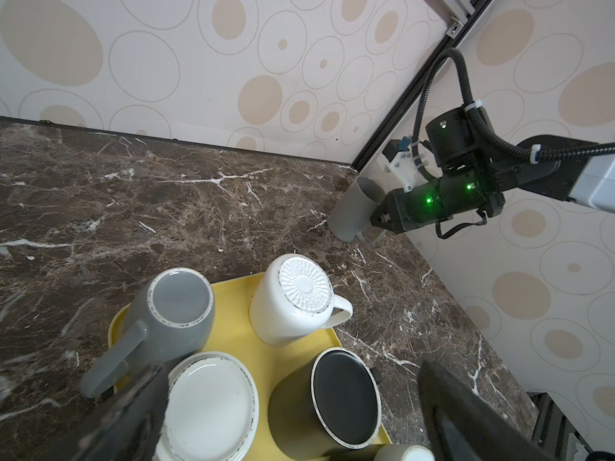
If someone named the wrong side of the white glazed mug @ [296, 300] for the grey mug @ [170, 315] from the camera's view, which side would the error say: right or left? right
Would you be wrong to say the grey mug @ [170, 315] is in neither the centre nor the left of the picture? yes
